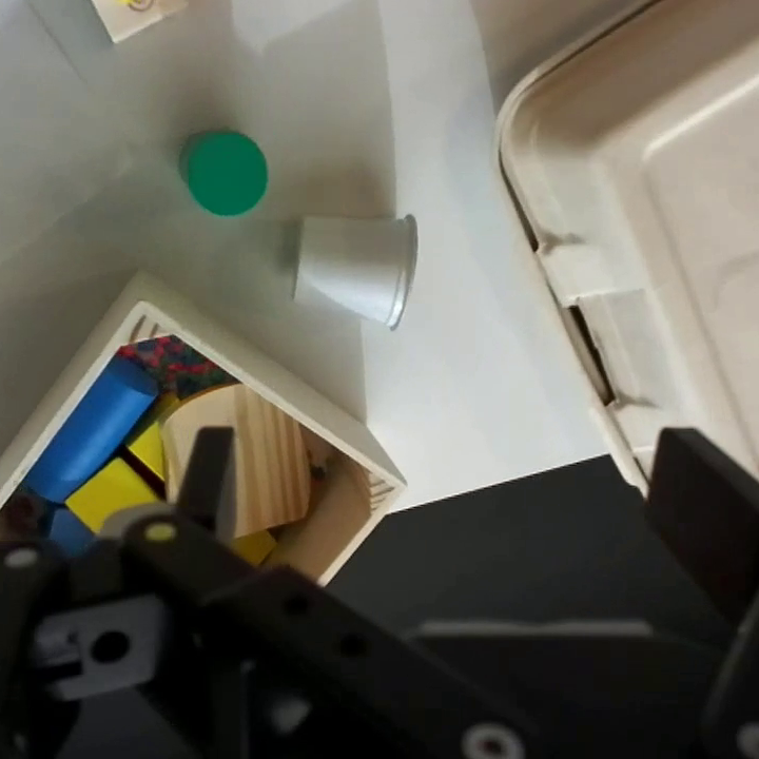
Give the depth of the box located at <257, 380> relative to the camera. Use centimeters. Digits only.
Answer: 29.0
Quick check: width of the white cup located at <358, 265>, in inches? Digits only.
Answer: 1.9
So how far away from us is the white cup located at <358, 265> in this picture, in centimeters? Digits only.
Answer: 30.5
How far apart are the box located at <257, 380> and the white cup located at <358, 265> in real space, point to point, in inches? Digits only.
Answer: 2.4
